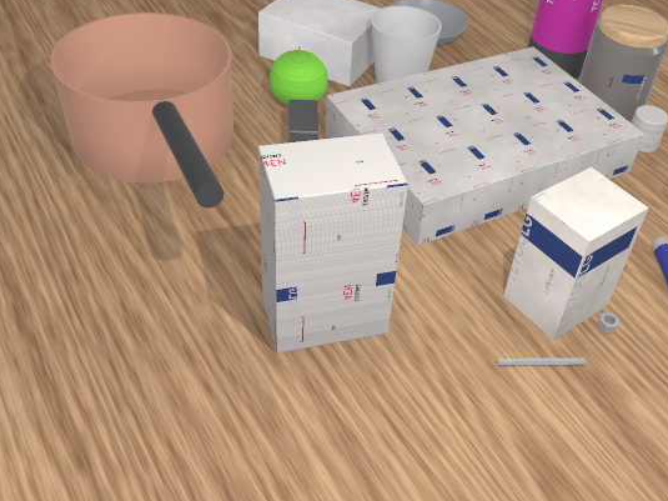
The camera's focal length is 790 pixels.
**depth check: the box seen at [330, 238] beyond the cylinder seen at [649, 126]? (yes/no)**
No.

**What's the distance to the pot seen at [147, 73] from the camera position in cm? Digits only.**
89.6

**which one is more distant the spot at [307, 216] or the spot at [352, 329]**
spot at [352, 329]

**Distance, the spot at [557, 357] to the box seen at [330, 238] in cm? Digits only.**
23.3

